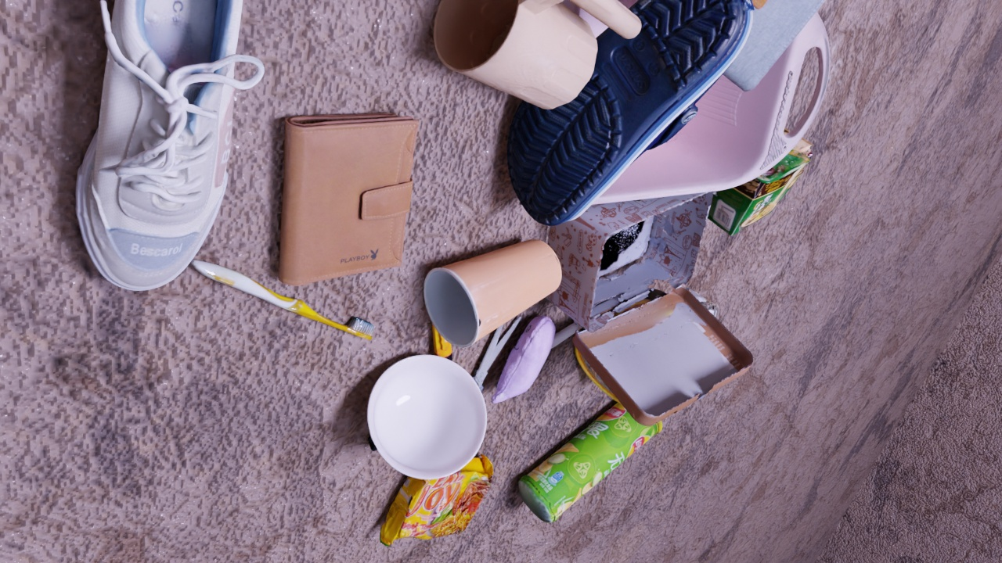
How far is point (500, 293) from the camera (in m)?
0.652
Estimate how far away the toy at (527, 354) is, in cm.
81.0
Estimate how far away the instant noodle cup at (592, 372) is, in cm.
88.9
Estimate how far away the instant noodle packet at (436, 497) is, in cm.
83.2
